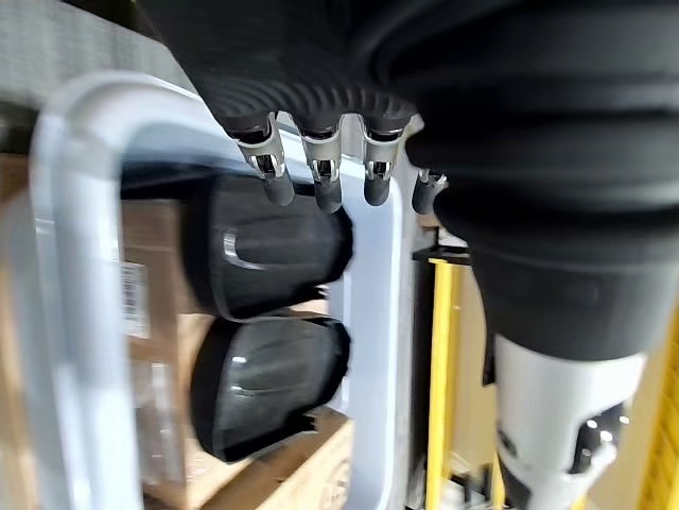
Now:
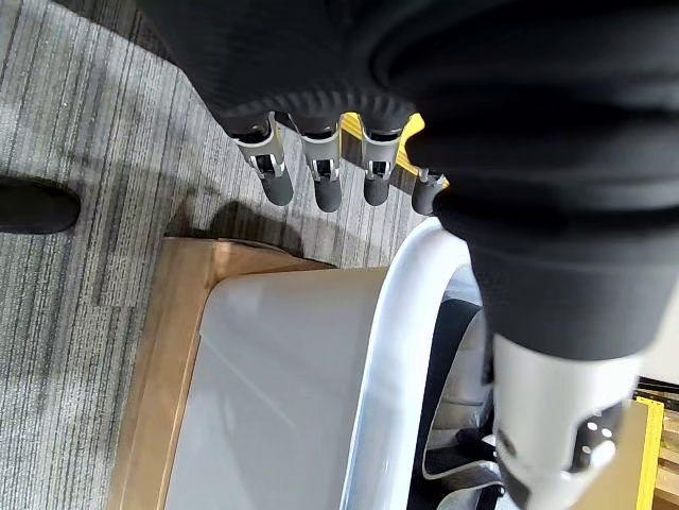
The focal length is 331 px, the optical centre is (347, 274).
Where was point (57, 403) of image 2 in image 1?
out of view
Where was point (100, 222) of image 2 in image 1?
out of view
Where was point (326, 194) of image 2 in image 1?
on the gripper
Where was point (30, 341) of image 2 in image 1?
out of view
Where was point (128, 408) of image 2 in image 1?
out of view
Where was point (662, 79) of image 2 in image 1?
on the gripper
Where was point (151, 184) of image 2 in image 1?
out of view
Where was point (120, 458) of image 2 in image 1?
out of view
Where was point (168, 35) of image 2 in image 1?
on the gripper
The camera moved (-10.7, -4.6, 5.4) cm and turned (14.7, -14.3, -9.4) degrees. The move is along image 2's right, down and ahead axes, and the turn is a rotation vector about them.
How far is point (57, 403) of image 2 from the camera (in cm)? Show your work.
Same point in image 1: out of view, so can't triangulate
Estimated depth ≈ 49.4 cm
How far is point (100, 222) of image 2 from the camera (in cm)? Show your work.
Same point in image 1: out of view, so can't triangulate
Estimated depth ≈ 51.2 cm
